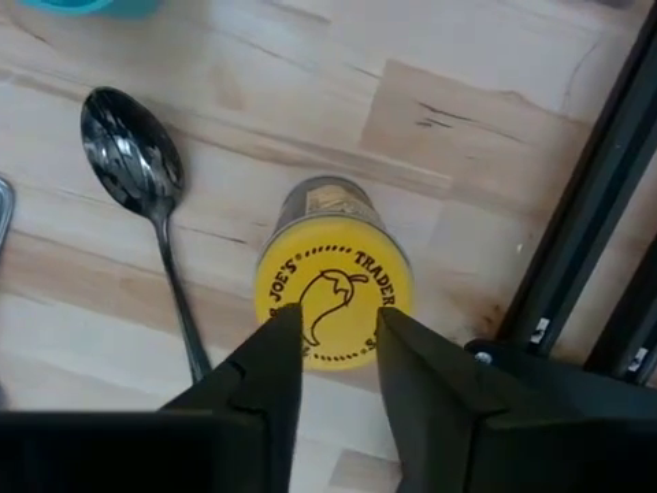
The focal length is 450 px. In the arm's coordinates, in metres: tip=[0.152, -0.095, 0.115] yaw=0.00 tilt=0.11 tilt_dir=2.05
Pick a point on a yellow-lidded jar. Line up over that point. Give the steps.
Yellow-lidded jar: pixel (334, 291)
Spot straight below the gripper: (340, 291)
Error right in the picture ≈ -0.001 m
Error up in the picture ≈ 0.000 m
Picture right, in the arm's axes = (cos(yaw), sin(yaw)) = (cos(0.00), sin(0.00)) = (1.000, 0.000)
Picture up, in the arm's axes = (-sin(yaw), cos(yaw)) = (0.000, 1.000)
Move = error right × picture right + error up × picture up = -0.001 × (1.000, 0.000) + 0.000 × (0.000, 1.000) = (-0.001, 0.000) m
Target = tip + move = (0.152, -0.095) + (-0.001, 0.000) = (0.151, -0.095) m
Distance to move = √((-0.001)² + 0.000²) = 0.001 m
Lined up to begin with (within 0.02 m)? 0.001 < 0.02, so yes
